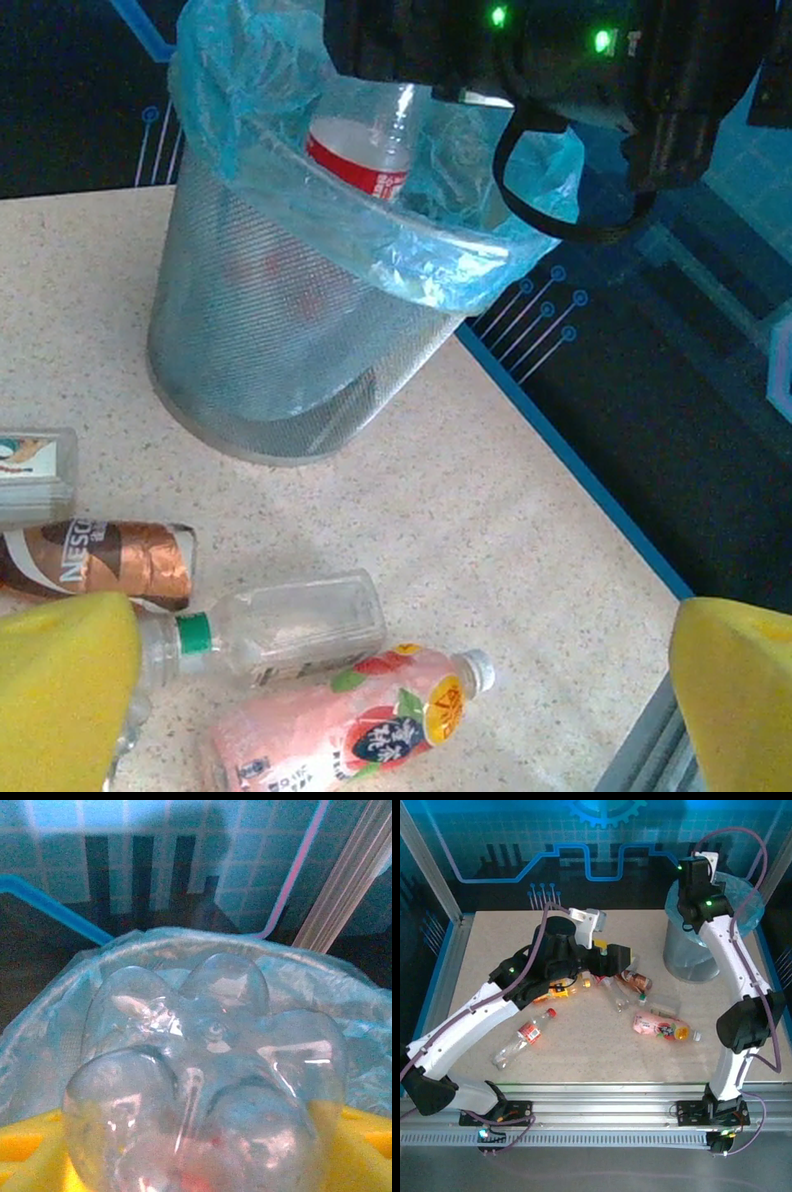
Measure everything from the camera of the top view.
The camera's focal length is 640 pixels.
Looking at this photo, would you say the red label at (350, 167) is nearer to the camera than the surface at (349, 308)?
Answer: yes
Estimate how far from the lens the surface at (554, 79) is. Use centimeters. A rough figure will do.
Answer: 21 centimeters
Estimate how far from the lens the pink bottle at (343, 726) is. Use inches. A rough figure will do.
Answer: 15 inches
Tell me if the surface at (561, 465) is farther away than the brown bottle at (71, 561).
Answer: yes
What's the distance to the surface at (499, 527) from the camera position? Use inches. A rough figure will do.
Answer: 24 inches
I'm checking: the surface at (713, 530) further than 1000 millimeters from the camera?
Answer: no
